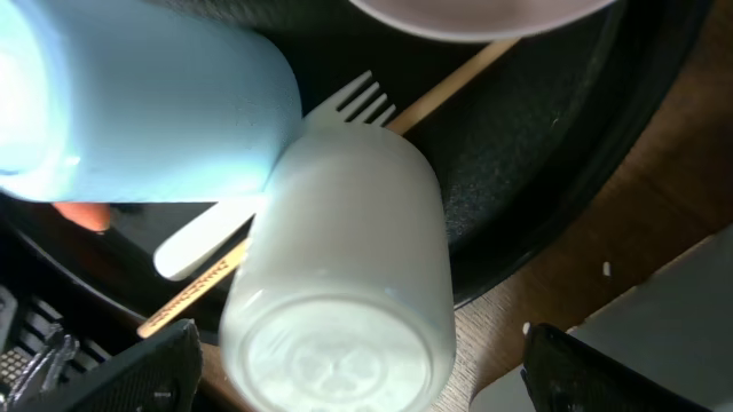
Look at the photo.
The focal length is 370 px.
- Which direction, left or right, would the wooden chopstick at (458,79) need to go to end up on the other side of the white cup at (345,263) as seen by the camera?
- Left
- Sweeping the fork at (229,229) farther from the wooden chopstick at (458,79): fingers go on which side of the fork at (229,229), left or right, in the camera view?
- Right
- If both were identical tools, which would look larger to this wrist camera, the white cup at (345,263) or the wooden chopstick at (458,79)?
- The white cup
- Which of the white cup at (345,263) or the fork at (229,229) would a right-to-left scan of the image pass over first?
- The white cup
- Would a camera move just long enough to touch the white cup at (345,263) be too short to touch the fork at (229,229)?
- Yes
